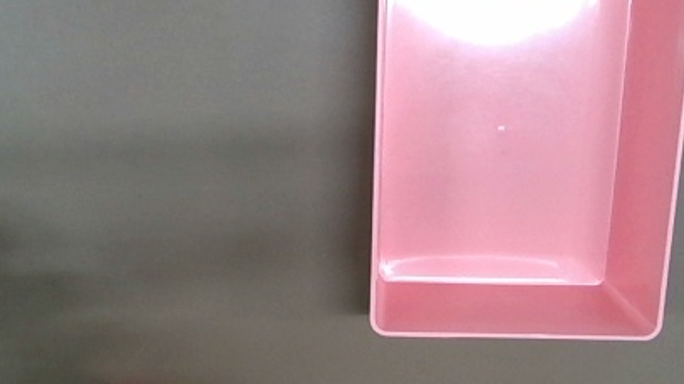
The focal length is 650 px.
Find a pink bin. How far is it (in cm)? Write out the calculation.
Location: (666, 121)
Opposite edges: (376, 132), (681, 140)
Size in the image = sqrt((681 - 376)^2 + (140 - 132)^2) = 305 px
Physical size ≈ 25.4 cm
Distance = focal length * physical size / size in the image = 650 * 25.4 / 305 = 54.1 cm
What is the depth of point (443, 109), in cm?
59.8
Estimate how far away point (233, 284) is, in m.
0.64
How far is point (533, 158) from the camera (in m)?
0.60
